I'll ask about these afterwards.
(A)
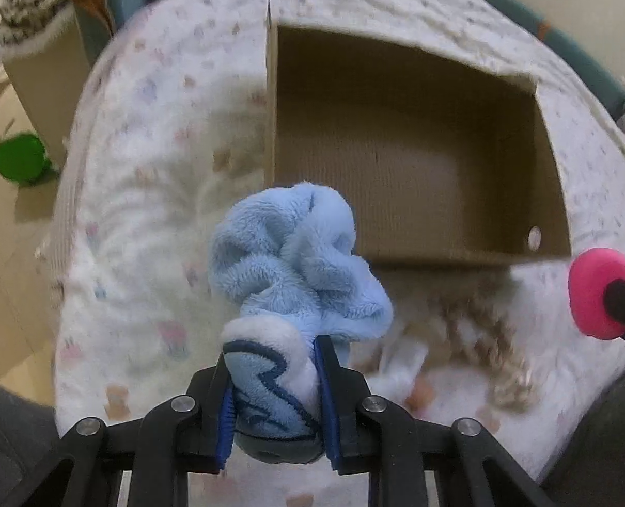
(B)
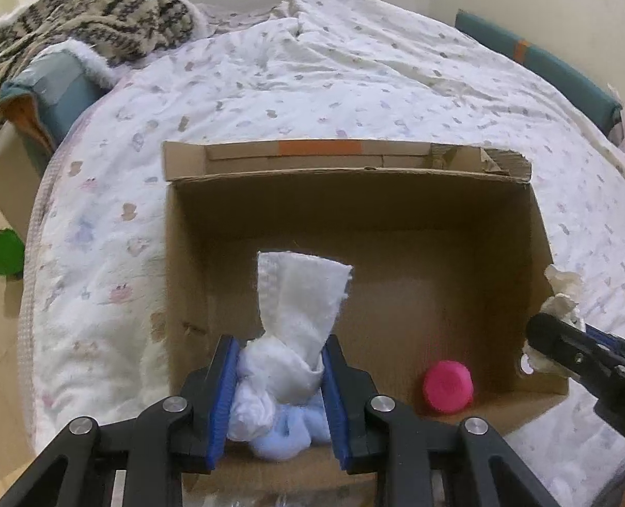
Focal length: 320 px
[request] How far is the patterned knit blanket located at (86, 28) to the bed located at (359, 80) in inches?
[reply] I'd say 23.9 inches.
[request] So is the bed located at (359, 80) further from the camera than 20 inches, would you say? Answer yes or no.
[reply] yes
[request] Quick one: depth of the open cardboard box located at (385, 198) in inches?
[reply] Roughly 9.1 inches.
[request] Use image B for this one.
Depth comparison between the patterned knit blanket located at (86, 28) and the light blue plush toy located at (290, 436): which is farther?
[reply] The patterned knit blanket, I'd say.
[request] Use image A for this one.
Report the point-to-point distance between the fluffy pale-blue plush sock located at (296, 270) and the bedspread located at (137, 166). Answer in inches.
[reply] Estimated: 9.2 inches.
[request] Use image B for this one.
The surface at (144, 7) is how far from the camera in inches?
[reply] About 21.4 inches from the camera.
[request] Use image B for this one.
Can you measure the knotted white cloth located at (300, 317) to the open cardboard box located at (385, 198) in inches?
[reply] Estimated: 5.8 inches.
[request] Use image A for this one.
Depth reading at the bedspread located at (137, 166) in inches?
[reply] Maybe 10.5 inches.
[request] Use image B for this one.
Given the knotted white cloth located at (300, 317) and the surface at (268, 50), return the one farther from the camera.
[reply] The surface at (268, 50) is farther.
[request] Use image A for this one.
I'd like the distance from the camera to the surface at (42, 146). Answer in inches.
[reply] Its depth is about 27.1 inches.
